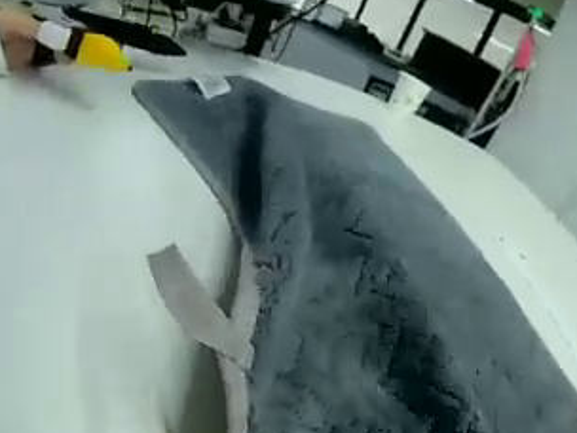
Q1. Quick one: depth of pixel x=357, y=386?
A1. About 6.8 in from the camera.

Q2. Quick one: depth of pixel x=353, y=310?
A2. About 8.4 in from the camera.

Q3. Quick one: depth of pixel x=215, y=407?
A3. About 5.3 in from the camera.

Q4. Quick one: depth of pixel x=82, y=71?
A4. About 14.4 in from the camera.

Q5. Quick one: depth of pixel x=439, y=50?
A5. About 142.6 in from the camera.

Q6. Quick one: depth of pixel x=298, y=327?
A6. About 7.3 in from the camera.

